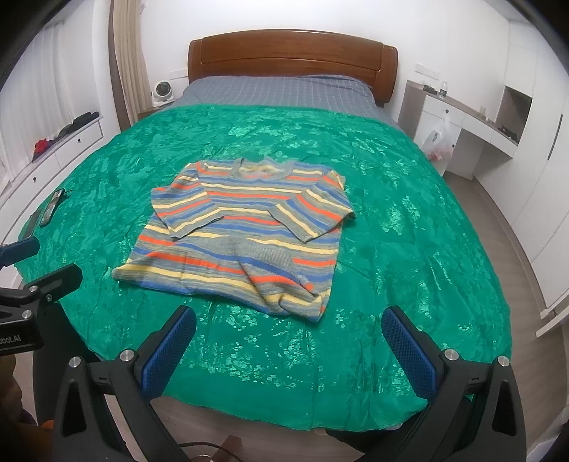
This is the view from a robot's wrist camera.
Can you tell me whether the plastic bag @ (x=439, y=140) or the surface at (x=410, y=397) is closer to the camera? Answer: the surface at (x=410, y=397)
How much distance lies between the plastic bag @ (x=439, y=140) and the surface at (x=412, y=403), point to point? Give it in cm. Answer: 163.2 cm
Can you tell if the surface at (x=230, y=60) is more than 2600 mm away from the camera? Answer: no
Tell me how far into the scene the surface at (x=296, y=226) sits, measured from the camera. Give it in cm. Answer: 36.2 cm
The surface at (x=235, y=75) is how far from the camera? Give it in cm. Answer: 135.0 cm
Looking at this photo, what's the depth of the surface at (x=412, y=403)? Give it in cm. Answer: 19.0 cm
